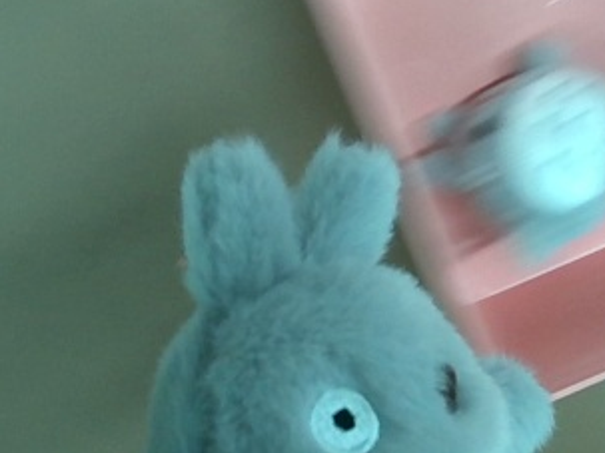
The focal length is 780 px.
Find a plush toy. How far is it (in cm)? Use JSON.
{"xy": [336, 440], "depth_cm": 10.6}
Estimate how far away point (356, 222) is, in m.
0.133
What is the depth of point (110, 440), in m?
0.475
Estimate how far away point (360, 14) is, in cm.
39.8
